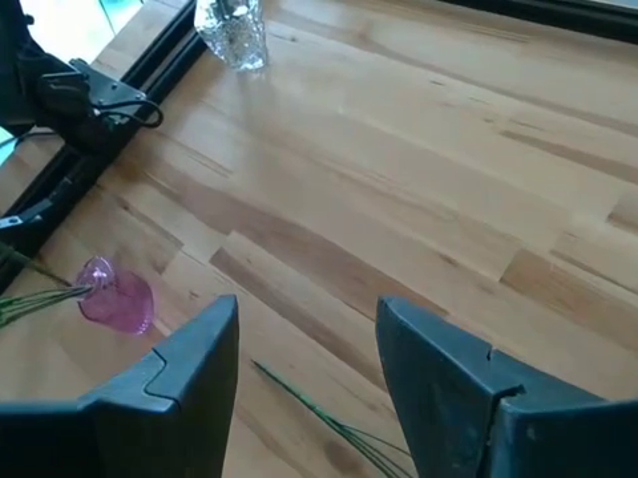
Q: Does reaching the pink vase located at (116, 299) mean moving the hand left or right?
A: left
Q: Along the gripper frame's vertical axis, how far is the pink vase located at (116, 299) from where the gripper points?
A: Down 14.8 centimeters.
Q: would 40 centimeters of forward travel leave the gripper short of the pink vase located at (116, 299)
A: No.
